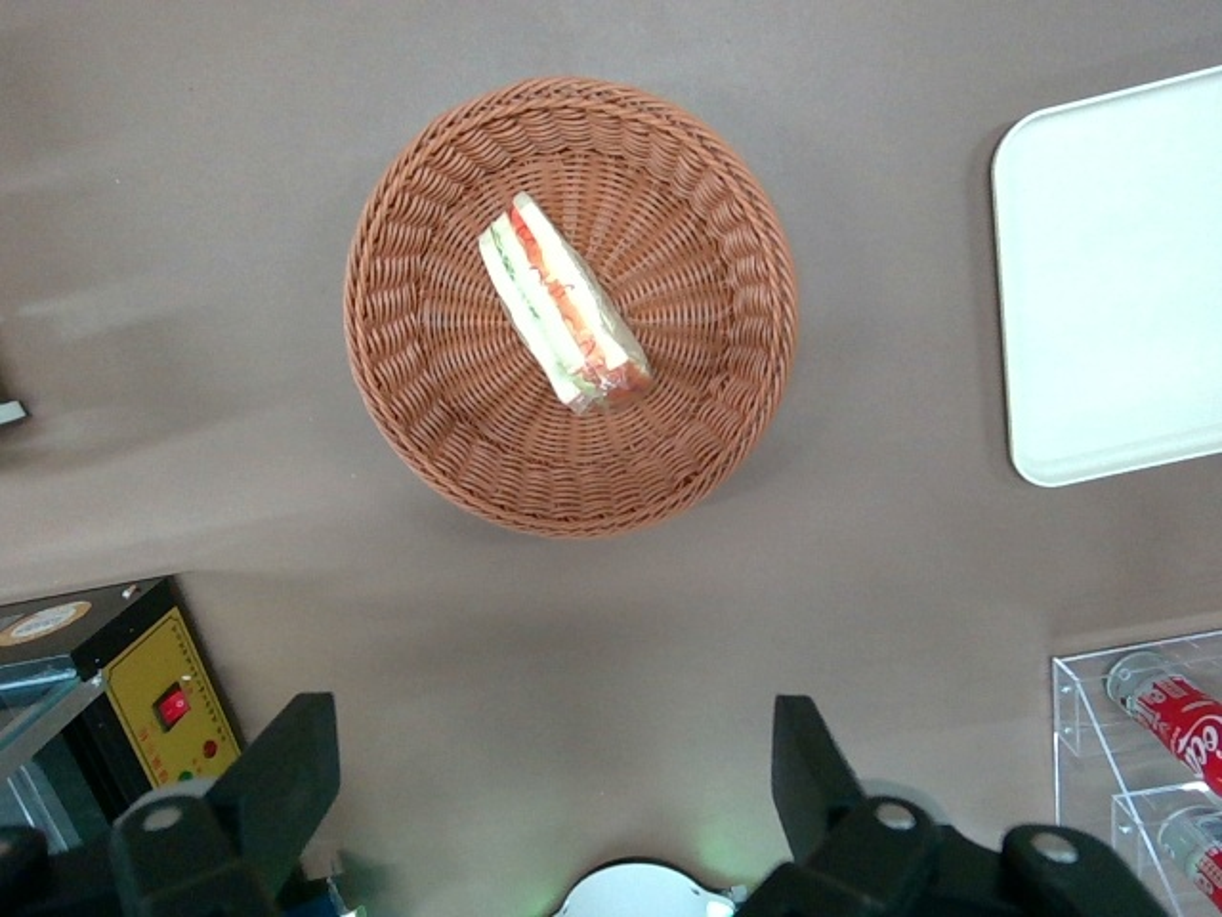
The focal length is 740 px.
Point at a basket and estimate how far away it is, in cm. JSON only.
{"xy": [422, 402], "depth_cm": 52.2}
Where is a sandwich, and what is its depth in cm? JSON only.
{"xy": [558, 308], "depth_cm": 42.9}
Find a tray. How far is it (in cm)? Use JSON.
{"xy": [1127, 268], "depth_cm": 51.3}
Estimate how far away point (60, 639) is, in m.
0.507
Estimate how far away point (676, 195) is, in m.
0.490
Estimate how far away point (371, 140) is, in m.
0.493
